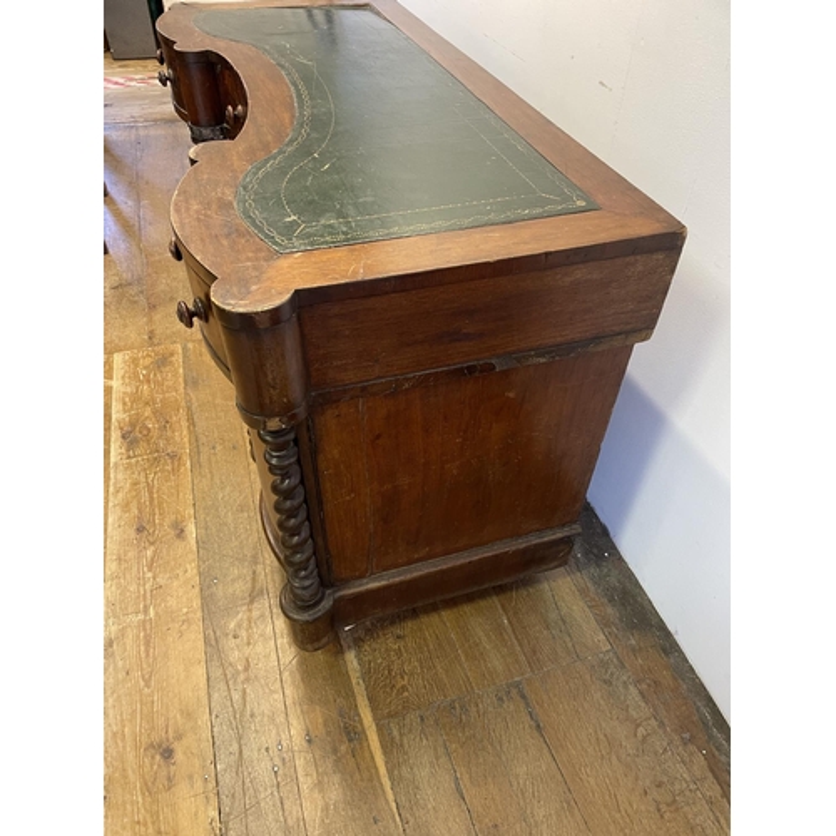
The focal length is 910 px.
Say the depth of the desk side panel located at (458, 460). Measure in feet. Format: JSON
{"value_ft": 5.0}

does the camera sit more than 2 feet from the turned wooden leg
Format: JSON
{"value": true}

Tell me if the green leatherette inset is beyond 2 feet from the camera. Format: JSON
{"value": true}

